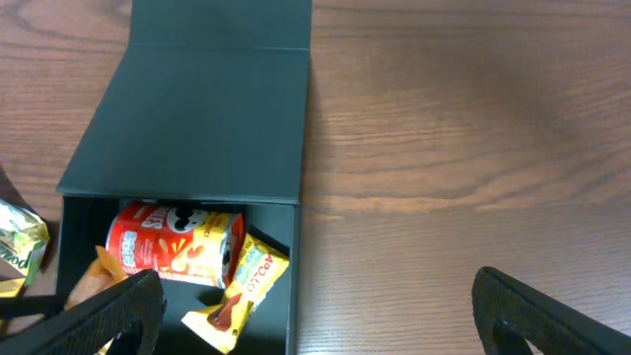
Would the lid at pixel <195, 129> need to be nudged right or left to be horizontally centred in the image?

right

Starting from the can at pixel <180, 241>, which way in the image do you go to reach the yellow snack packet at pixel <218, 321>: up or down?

down

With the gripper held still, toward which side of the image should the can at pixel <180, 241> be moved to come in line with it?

right

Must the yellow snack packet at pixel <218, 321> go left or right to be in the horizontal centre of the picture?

right

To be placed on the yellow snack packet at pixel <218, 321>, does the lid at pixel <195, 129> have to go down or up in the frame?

down

